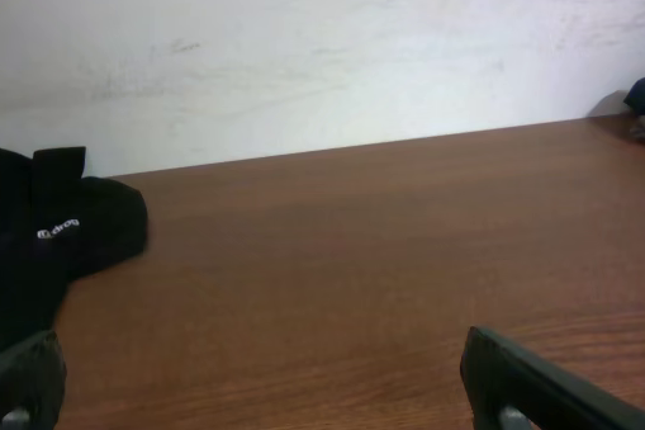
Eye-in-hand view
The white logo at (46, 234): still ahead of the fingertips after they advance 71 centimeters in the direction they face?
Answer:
no
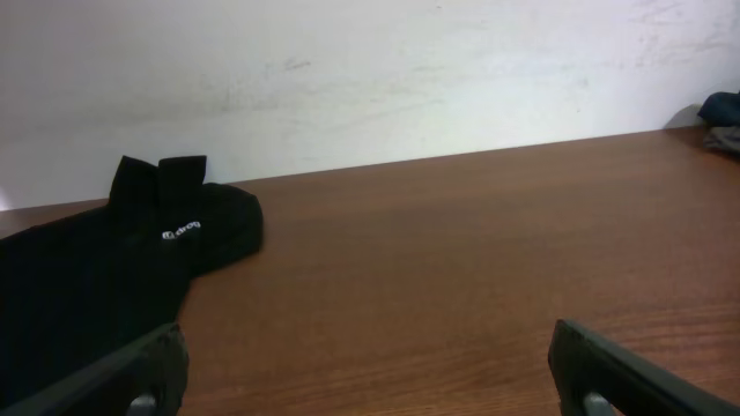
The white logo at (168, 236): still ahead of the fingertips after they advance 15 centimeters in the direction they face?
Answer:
yes
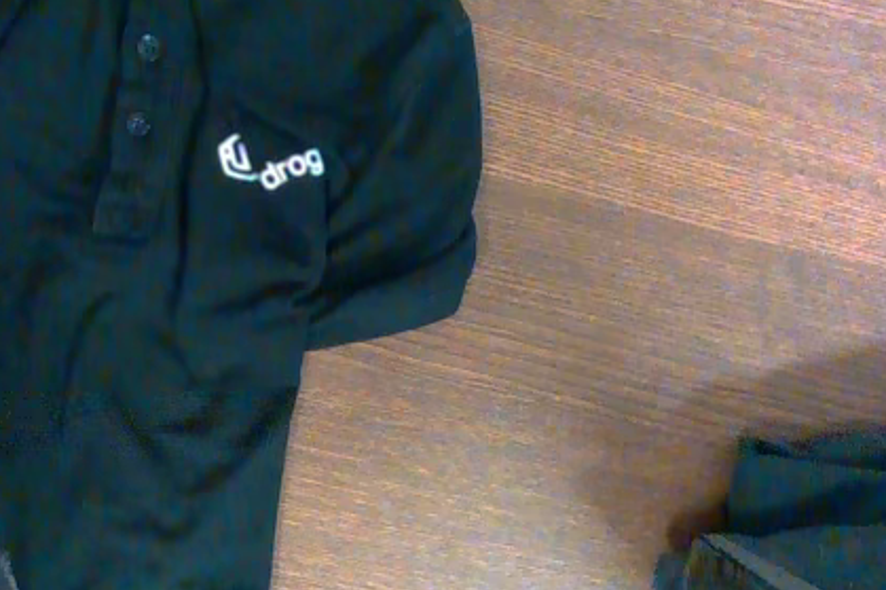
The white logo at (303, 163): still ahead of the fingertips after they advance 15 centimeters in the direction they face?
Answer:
yes
